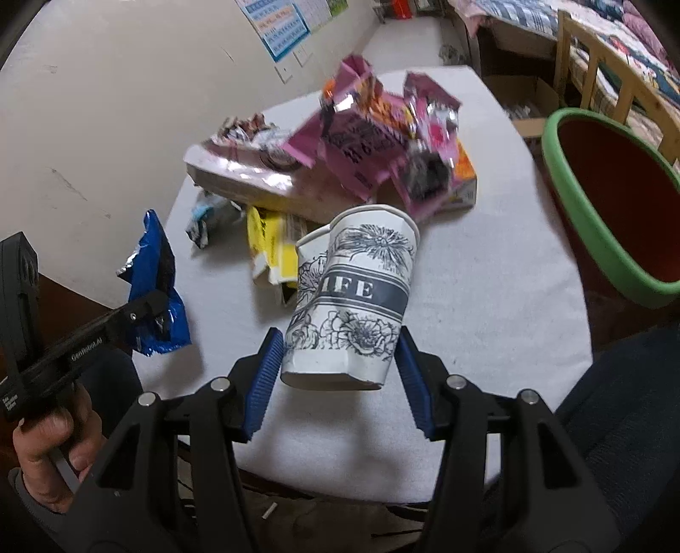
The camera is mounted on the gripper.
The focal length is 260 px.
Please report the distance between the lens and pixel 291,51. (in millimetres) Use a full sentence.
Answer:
Pixel 291,51 has a depth from the camera of 811 millimetres.
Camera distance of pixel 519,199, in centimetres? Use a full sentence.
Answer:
The z-distance from the camera to pixel 519,199 is 19.2 centimetres.
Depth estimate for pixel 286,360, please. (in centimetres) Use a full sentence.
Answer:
Seen from the camera, pixel 286,360 lies at a depth of 10.5 centimetres.
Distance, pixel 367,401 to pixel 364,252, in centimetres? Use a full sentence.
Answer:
In the real scene, pixel 367,401 and pixel 364,252 are separated by 12.1 centimetres, point to point.
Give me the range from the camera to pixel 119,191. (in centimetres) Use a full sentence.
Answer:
From the lens, pixel 119,191 is about 40.7 centimetres away.
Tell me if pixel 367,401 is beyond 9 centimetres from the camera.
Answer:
Yes
